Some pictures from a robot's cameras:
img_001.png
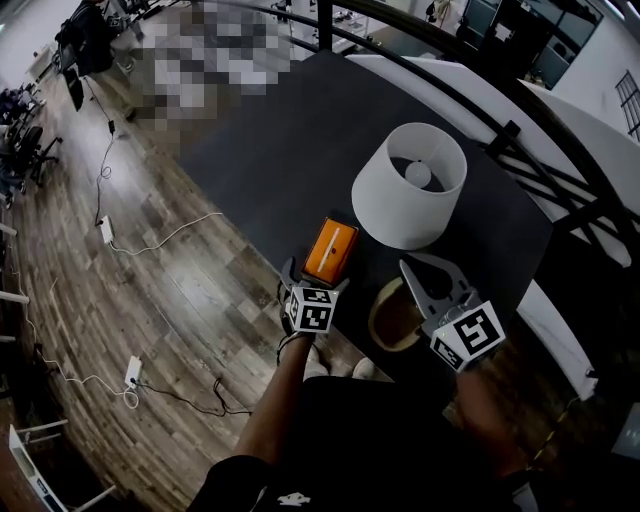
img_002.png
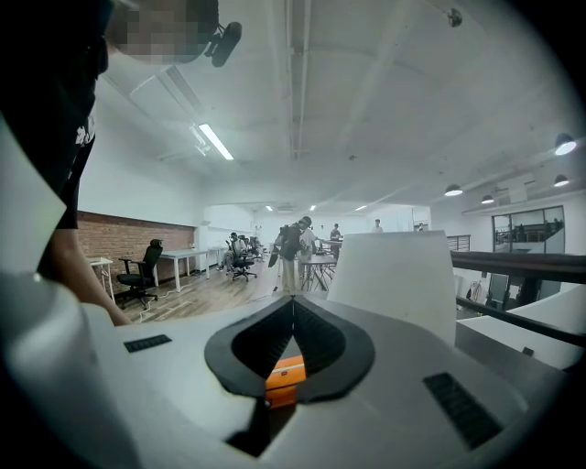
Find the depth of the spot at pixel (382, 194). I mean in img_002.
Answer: ~3.70 metres
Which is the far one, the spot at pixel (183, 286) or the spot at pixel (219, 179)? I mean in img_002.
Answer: the spot at pixel (219, 179)
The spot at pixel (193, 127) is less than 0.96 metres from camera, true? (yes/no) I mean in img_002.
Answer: no
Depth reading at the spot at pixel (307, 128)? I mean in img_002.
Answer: ~2.68 metres
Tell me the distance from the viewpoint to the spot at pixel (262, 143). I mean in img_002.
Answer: ~3.06 metres
